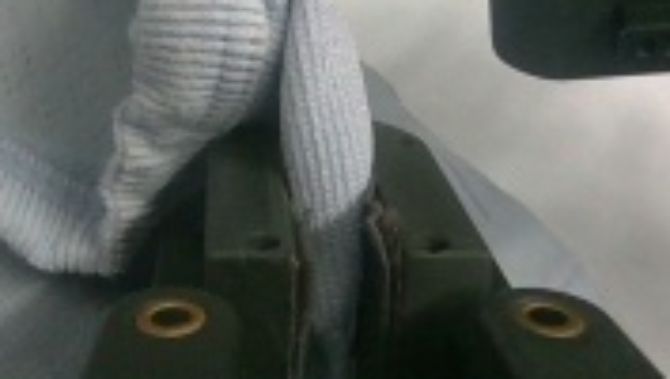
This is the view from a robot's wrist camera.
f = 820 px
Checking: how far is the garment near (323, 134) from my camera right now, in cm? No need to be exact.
The depth is 9 cm.
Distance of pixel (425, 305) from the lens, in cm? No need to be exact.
Around 8 cm.
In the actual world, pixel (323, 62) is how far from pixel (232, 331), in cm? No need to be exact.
Best guess: 4 cm.
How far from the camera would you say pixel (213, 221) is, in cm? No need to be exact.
The depth is 8 cm.
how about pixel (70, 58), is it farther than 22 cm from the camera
no
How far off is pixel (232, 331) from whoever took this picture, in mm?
About 70 mm.
